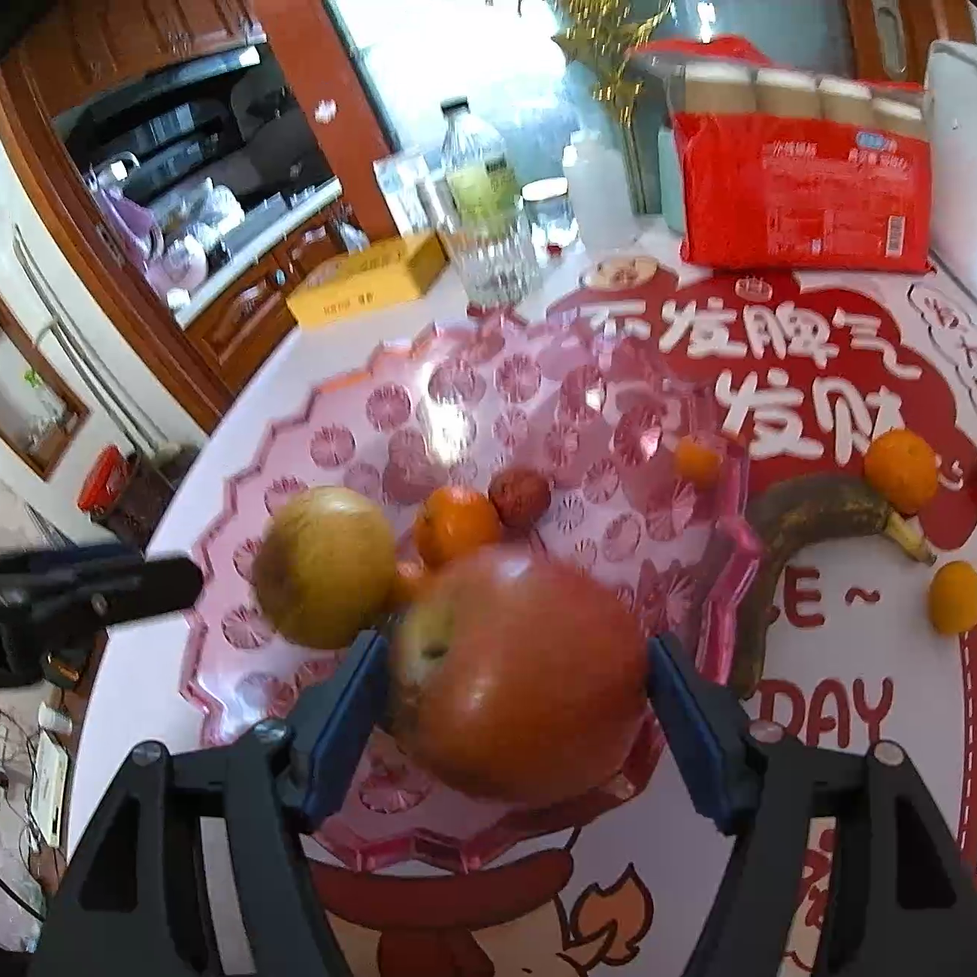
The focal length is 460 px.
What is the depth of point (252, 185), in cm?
146.0
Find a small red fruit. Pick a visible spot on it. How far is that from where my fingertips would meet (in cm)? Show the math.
Where the fingertips would meet: at (520, 644), depth ≈ 12.9 cm
Small red fruit: at (519, 497), depth ≈ 22.8 cm
Ahead = object depth − fingertip depth = 22.8 − 12.9 = 9.9 cm
Right of the fingertips ≈ 0.0 cm
Down from the fingertips ≈ -4.7 cm
Distance = √(ahead² + right² + down²) = √(9.9² + 0.0² + (-4.7)²) = 11.0 cm
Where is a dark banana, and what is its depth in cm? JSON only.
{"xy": [809, 527], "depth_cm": 17.9}
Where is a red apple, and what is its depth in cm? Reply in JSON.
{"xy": [523, 673], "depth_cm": 9.6}
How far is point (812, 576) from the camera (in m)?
0.190
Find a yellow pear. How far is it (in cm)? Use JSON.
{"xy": [324, 568], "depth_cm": 16.7}
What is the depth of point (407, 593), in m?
0.196
